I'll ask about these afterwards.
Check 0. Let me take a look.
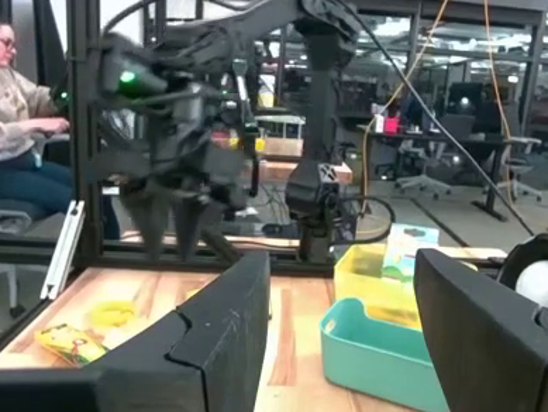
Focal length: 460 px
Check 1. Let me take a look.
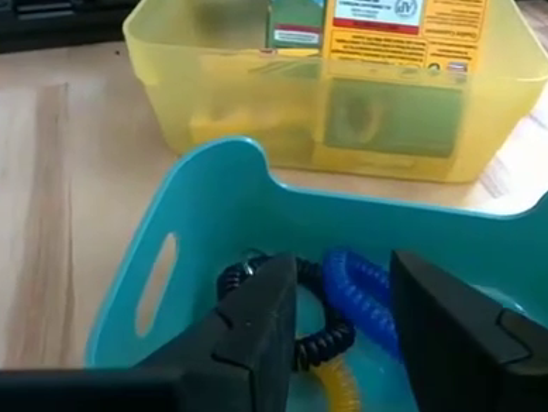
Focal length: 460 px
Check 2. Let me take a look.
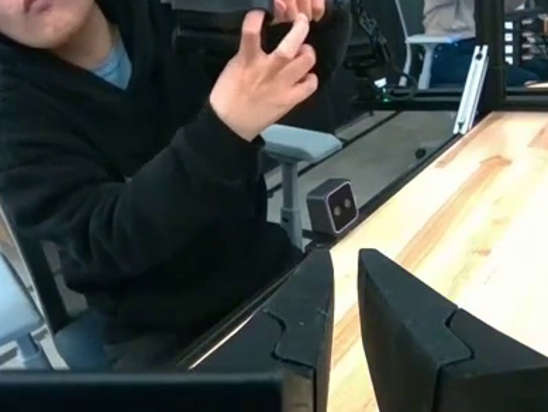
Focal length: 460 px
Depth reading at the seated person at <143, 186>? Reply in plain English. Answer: I'd say 48.3 cm.
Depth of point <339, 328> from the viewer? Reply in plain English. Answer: Roughly 35.7 cm.
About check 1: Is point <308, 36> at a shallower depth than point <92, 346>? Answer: no
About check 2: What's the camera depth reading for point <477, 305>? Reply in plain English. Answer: I'd say 34.0 cm.
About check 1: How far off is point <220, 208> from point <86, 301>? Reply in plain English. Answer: Around 6.8 cm.
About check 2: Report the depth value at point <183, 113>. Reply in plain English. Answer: About 60.9 cm from the camera.
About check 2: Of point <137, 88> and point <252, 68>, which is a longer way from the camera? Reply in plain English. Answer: It would be point <137, 88>.
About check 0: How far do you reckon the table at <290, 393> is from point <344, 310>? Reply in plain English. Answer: It's about 11.1 cm.
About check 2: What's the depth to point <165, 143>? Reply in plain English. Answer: Depth: 60.1 cm.
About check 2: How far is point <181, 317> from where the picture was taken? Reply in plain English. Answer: That's 58.9 cm.
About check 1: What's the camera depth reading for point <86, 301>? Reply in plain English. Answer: Its depth is about 18.5 cm.
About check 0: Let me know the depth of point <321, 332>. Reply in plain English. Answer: I'd say 46.7 cm.
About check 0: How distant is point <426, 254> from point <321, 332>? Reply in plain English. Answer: Around 38.5 cm.
